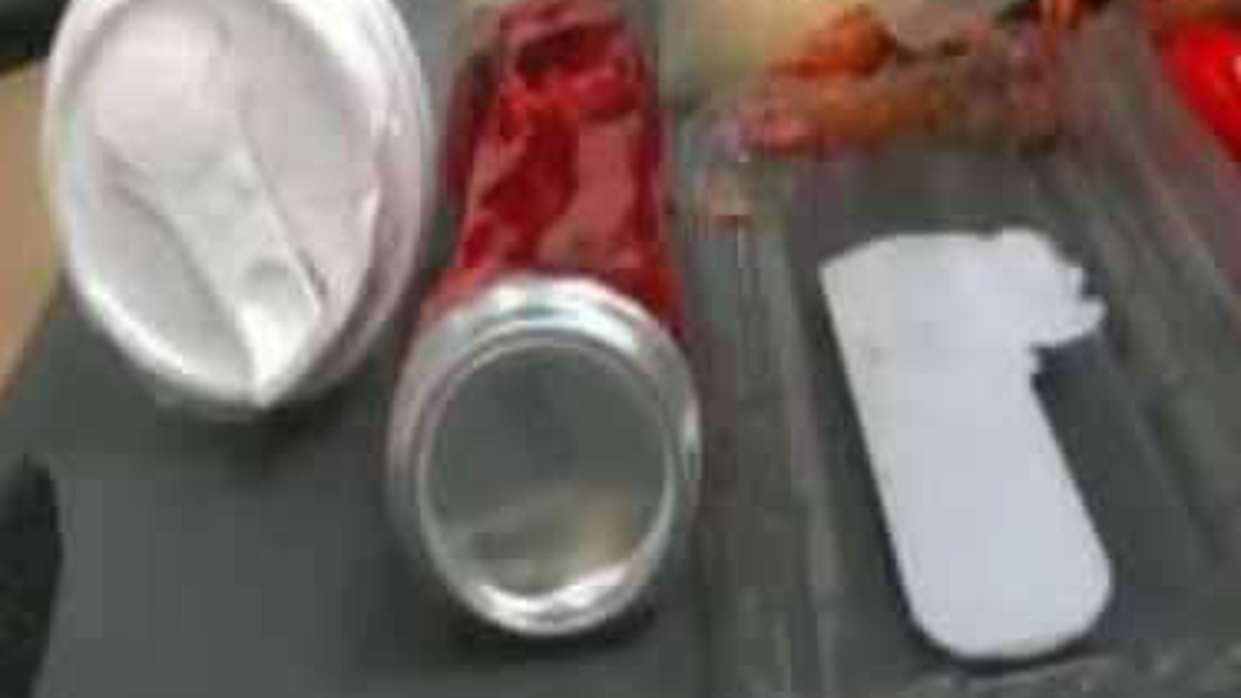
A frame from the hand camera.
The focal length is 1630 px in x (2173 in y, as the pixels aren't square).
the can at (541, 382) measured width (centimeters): 5.4
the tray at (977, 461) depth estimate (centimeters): 31.3
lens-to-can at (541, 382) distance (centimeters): 27.7
